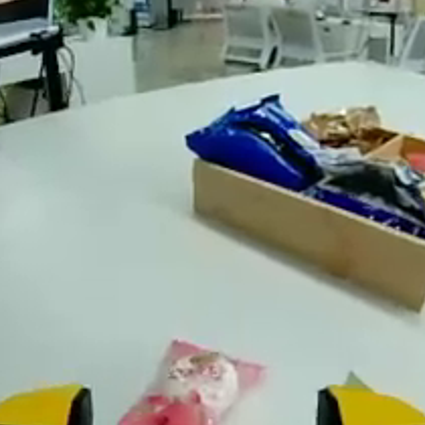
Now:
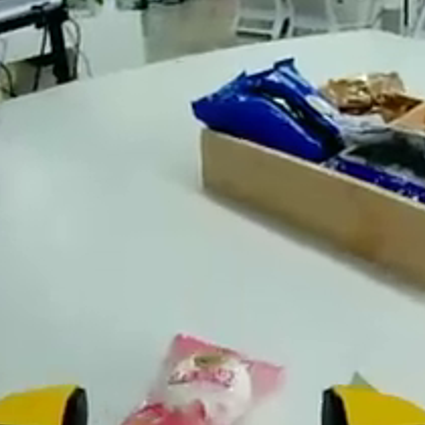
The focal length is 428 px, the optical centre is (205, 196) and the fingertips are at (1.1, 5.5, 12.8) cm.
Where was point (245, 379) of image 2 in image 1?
[233, 376]
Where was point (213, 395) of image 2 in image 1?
[206, 386]
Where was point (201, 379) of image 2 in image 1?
[195, 374]
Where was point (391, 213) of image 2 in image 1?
[363, 236]
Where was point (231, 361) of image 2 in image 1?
[221, 360]
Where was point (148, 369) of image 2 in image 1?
[148, 368]
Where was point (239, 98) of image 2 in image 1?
[228, 132]
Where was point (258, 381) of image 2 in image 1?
[243, 378]
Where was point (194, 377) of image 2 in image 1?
[190, 373]
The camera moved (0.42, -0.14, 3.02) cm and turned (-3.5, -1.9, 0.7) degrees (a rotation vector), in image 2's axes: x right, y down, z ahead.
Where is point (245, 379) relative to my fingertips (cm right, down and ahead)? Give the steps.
Match in image 1: (233, 376)
Lens distortion: large, but it has little effect on this depth
With the camera's turn undone = (233, 376) rotated by (3.5, 1.9, -0.7) degrees = (248, 346)
Shift in y = 346 − 379 = -33 px
Pixels from centre = 346 − 196 = 150 px
Depth = (focal length × move down − pixels from centre × move ahead) ÷ shift = (428 × (-0.14) − 150 × 3.02) ÷ (-33) = (-59.92 − 453) ÷ (-33) = -512.92 ÷ (-33) = 15.5 cm
Right of the camera ≈ 1.6 cm
Down from the camera ≈ 7.1 cm
From the fingertips = (right, down, depth) − fingertips = (1.6, 7.1, 15.5) − (1.1, 5.5, 12.8) = (0.5, 1.6, 2.7) cm
Is that point where the fingertips would close? no
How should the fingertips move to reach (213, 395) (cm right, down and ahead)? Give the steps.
Match in image 1: (206, 386)
Lens distortion: large, but it has little effect on this depth
With the camera's turn undone = (206, 386) rotated by (3.5, 1.9, -0.7) degrees = (222, 356)
Shift in y = 356 − 395 = -39 px
Pixels from centre = 356 − 196 = 160 px
Depth = (focal length × move down − pixels from centre × move ahead) ÷ shift = (428 × (-0.14) − 160 × 3.02) ÷ (-39) = (-59.92 − 483.2) ÷ (-39) = -543.12 ÷ (-39) = 13.9 cm
Right of the camera ≈ 0.3 cm
Down from the camera ≈ 7.0 cm
From the fingertips = (right, down, depth) − fingertips = (0.3, 7.0, 13.9) − (1.1, 5.5, 12.8) = (-0.8, 1.5, 1.1) cm
Is that point where the fingertips would close? maybe
